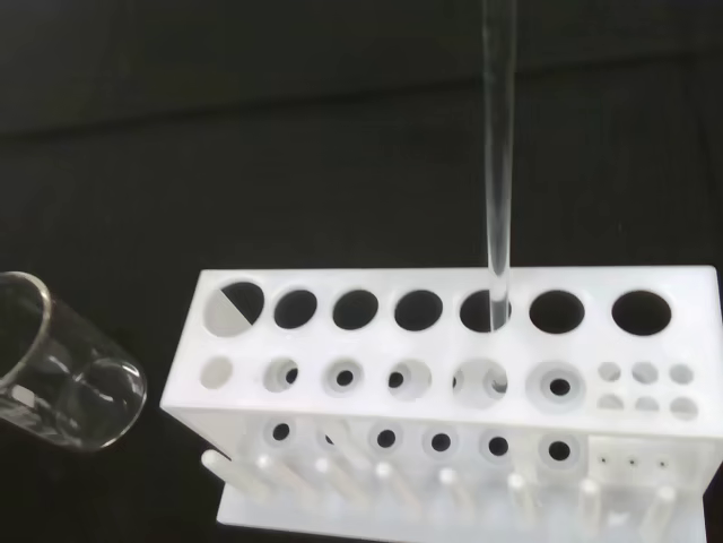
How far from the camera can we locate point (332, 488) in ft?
1.119

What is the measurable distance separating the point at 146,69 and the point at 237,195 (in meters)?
0.181

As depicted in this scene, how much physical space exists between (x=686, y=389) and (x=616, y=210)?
0.559 feet

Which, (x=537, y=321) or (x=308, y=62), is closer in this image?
(x=537, y=321)

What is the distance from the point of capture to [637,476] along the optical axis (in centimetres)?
30.8

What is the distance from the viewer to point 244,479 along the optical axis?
0.326m

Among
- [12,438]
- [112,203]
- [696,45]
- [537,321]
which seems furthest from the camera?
[112,203]

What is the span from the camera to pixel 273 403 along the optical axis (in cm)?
28.9

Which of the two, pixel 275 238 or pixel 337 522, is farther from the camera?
pixel 275 238

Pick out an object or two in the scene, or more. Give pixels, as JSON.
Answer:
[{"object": "glass rod", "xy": [496, 170]}]

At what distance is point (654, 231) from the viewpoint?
0.386 meters

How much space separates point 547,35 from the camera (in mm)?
487

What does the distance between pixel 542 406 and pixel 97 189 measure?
38.6cm

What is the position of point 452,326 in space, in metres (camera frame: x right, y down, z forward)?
(0.036, 0.022, 0.286)

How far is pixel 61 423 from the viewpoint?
1.210 ft

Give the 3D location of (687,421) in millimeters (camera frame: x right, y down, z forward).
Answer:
(113, 52, 244)

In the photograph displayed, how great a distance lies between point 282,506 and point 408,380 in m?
0.090

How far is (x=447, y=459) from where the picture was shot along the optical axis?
1.120 feet
